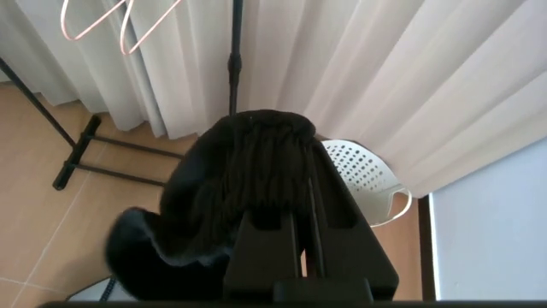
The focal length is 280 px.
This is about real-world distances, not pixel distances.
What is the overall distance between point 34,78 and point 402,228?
194.3 centimetres

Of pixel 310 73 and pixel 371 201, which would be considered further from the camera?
pixel 371 201

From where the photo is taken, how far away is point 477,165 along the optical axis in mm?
1129

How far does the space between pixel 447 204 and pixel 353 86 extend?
80.9 cm

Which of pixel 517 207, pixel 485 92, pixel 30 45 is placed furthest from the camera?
pixel 30 45

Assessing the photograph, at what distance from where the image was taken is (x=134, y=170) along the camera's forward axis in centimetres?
136.5

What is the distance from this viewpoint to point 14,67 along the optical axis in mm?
1224

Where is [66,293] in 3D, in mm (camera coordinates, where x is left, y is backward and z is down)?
(817, -1081, 553)

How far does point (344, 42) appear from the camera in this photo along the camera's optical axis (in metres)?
0.764

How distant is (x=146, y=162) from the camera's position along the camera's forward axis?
139.3 centimetres

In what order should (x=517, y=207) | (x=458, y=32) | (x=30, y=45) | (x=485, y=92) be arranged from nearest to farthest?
(x=458, y=32)
(x=485, y=92)
(x=517, y=207)
(x=30, y=45)

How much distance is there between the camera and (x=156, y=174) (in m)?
1.376

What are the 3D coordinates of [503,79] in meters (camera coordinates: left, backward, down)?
(-0.642, -0.758, -0.206)

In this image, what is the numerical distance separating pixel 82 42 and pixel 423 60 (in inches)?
43.43

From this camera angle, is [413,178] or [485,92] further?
[413,178]

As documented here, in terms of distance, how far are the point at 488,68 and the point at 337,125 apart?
1.727ft

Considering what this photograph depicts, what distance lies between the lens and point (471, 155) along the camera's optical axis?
1.102m

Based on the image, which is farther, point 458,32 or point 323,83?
point 323,83

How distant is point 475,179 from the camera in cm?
117.3

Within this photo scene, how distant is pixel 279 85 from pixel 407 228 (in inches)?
40.41

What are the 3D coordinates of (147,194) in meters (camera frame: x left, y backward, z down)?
(0.599, -1.324, 0.194)

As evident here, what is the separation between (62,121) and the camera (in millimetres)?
1417

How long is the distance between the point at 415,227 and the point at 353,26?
1180 millimetres
